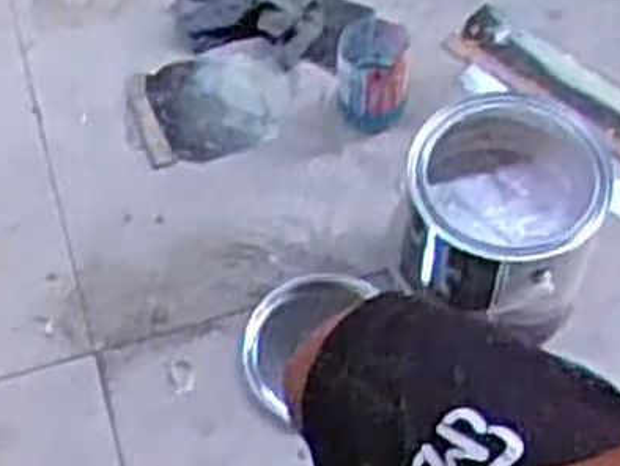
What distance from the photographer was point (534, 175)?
0.947 meters

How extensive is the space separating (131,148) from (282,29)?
0.610 ft

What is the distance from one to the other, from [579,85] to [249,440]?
1.460 feet

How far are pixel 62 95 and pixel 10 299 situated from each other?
0.202 meters

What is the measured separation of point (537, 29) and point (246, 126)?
29.1 cm

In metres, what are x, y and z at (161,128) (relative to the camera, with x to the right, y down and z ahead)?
(-0.133, -0.094, 1.084)

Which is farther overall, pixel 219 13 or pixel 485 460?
pixel 219 13

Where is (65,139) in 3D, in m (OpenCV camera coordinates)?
(-0.217, -0.083, 1.074)

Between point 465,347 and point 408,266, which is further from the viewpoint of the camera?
point 408,266

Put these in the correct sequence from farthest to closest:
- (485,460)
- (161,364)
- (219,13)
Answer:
(219,13) → (161,364) → (485,460)

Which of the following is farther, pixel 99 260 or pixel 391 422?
pixel 99 260

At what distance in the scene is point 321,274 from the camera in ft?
3.307

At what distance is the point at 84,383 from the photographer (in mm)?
965

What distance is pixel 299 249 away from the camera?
1026mm

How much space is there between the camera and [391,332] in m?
0.619

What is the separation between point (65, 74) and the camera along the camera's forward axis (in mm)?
1097

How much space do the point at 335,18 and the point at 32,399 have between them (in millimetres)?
452

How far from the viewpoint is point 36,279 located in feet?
3.303

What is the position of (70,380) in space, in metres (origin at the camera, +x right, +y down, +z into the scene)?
(-0.191, 0.117, 0.968)

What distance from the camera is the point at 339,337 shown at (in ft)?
2.026

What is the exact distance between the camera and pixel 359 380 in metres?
0.608

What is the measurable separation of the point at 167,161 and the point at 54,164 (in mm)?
99

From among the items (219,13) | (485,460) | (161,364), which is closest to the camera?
(485,460)
